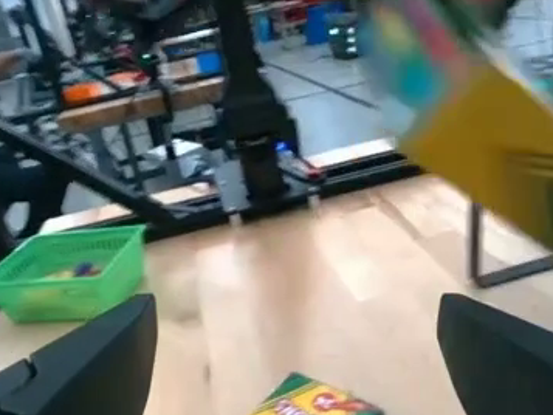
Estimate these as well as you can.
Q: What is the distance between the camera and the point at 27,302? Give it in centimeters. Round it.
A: around 50 cm
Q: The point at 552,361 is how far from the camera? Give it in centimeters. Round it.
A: around 7 cm
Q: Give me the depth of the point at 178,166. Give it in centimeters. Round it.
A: around 312 cm
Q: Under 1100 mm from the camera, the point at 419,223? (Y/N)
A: Y
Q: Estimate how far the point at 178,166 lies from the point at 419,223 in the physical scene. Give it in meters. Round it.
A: around 2.66 m
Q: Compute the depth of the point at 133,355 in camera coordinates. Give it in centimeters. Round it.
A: around 9 cm
